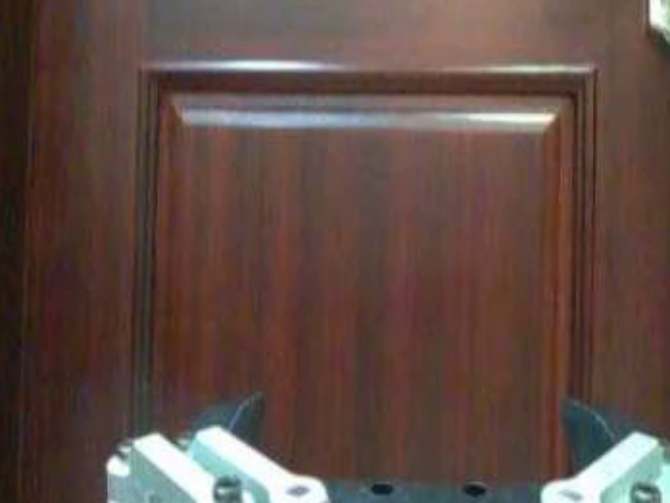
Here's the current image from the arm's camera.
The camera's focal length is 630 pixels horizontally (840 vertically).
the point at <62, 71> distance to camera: 25.3 inches
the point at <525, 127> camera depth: 22.5 inches
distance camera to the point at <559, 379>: 22.4 inches
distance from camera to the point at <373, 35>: 23.4 inches
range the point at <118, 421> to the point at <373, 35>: 14.9 inches
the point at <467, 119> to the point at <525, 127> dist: 2.1 inches
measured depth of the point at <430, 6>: 23.0 inches
